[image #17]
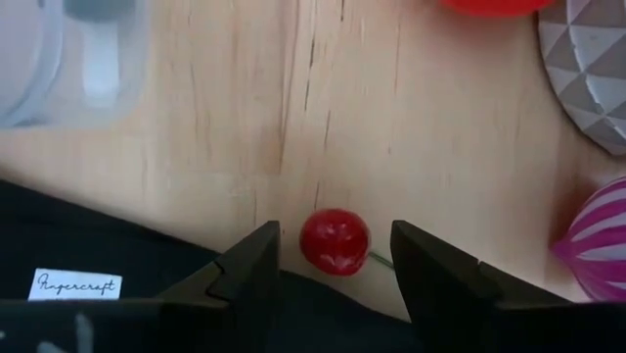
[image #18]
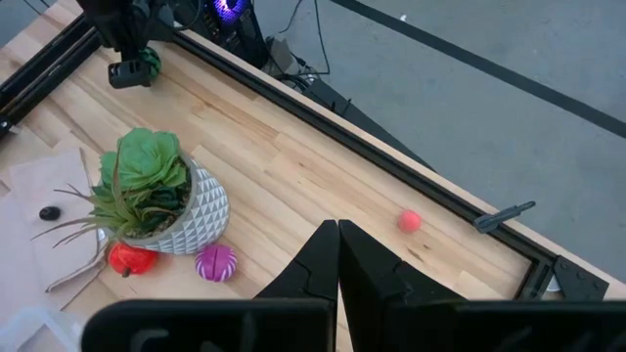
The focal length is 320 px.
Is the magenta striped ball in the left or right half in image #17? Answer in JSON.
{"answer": "right"}
